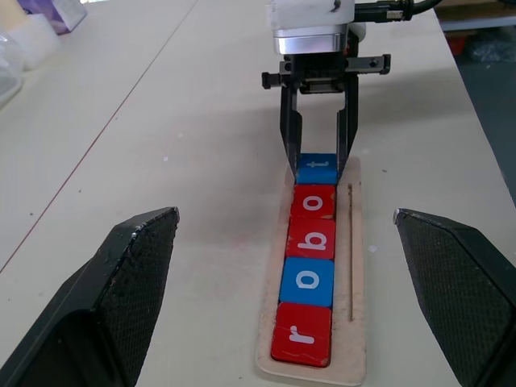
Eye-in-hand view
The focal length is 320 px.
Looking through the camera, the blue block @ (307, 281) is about 194 mm away.
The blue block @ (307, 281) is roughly 30 mm across.
